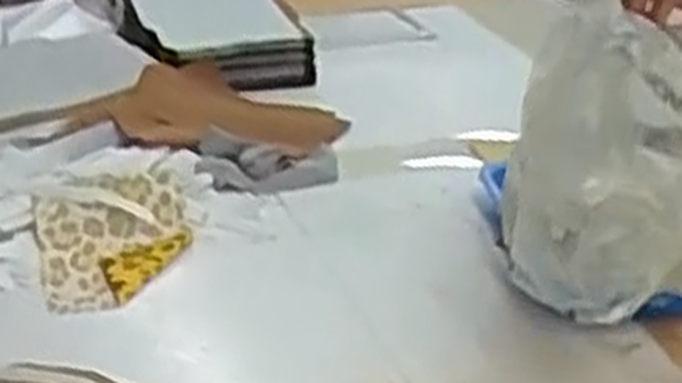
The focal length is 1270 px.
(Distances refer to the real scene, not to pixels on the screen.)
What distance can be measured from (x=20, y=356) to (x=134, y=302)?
0.345 feet

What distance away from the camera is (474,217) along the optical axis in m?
1.176

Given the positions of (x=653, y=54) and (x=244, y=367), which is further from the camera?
(x=244, y=367)

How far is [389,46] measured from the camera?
1592mm

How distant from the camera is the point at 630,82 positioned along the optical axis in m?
0.875

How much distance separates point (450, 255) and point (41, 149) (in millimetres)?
401

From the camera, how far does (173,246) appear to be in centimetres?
108.4

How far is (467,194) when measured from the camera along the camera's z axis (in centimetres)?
124.8

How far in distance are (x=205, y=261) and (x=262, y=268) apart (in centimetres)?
5.1

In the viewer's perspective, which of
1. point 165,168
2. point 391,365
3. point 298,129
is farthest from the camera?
point 298,129

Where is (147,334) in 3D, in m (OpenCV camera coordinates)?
(-0.154, 0.114, 1.015)

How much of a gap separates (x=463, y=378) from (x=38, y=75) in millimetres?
680

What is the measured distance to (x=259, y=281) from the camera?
1.105 meters

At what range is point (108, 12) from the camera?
1.556 meters

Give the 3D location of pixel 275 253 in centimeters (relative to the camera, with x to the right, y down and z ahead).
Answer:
(-5.9, 5.6, 114.8)

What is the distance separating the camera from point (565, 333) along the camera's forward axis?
989mm

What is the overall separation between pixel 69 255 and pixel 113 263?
0.138 feet

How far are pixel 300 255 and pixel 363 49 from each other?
54.7cm

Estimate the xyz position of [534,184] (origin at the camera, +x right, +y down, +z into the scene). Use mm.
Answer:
(152, -5, 997)

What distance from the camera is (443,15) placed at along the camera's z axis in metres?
1.517

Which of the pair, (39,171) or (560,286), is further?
(39,171)

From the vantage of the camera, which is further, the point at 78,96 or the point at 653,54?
the point at 78,96

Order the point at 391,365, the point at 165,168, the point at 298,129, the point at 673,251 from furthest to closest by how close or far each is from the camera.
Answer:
the point at 298,129, the point at 165,168, the point at 391,365, the point at 673,251
